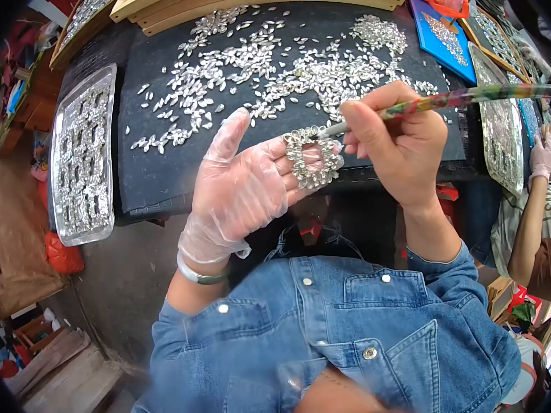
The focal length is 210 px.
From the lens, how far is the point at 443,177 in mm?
228

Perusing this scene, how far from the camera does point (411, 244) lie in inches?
9.76

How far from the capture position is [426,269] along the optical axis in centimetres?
23.4

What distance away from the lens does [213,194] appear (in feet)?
0.575

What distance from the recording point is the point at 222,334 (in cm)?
18.9

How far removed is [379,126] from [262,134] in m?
0.141

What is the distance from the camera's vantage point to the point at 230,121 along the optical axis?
0.162 metres

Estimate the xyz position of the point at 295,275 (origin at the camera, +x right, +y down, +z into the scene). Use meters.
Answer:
(0.024, 0.085, 0.252)

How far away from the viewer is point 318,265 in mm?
263

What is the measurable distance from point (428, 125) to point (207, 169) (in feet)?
0.571

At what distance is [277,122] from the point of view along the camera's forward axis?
0.757 ft

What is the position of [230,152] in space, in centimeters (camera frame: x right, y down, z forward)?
(-3.8, -4.6, 17.3)

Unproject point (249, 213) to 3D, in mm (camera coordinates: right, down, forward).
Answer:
(-25, 7, 205)

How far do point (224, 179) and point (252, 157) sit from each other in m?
0.038

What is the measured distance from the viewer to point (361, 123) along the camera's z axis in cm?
12.1

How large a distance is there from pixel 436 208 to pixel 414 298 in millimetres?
104
